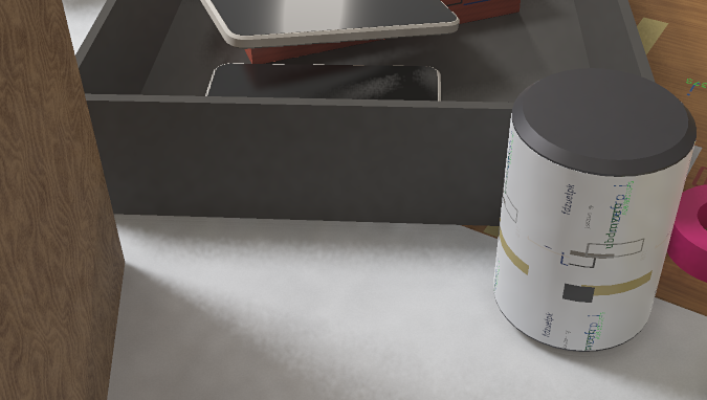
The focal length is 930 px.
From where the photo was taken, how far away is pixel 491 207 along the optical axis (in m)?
0.487

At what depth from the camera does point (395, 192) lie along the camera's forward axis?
485 mm

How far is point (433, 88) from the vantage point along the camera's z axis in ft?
1.895

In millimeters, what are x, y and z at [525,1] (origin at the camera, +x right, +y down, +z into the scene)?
(125, -144, 678)

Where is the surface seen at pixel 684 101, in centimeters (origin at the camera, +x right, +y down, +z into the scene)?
(20.5, -6.1, 58.1)

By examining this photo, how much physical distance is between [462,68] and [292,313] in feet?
0.771

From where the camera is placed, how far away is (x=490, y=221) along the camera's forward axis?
0.493 m

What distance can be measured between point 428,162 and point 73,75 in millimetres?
178

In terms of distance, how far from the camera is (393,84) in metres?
0.582

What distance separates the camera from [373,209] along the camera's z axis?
49.4cm

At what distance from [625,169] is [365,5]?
257mm

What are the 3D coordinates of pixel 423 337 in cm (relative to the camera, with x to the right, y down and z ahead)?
(3.3, 6.5, 43.8)

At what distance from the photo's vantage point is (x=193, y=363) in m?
0.428

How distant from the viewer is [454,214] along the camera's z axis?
49.2cm

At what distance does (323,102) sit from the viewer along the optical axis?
1.493 feet
